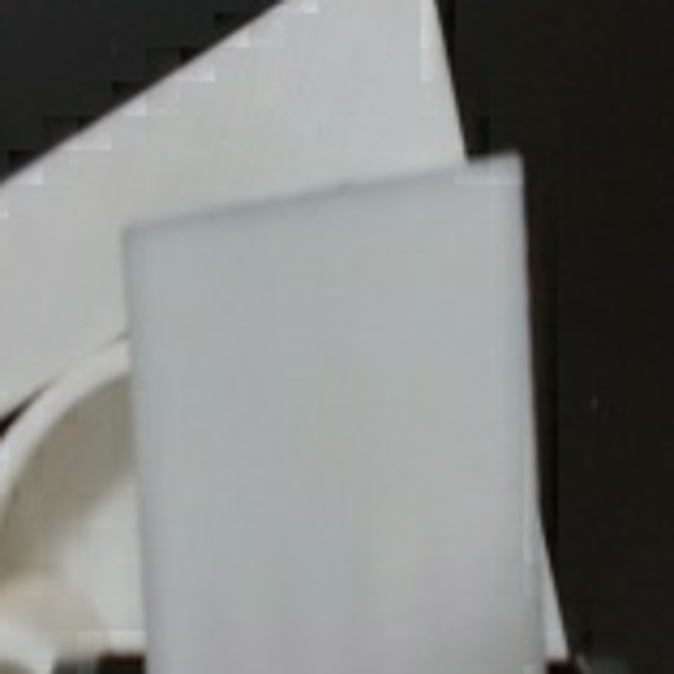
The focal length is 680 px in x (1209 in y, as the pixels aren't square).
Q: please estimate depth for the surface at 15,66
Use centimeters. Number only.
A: 14
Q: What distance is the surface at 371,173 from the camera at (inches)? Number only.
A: 5
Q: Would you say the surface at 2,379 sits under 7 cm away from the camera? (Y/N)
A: N
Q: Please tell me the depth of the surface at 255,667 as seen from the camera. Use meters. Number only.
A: 0.07
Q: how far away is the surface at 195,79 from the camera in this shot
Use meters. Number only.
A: 0.11
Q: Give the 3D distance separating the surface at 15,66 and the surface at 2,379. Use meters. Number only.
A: 0.05
